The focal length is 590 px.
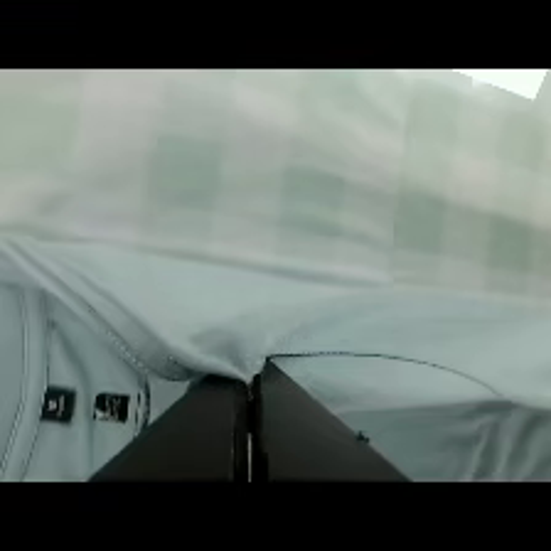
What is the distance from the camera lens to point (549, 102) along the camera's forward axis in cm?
41.6

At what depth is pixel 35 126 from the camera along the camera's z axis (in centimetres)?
28.4
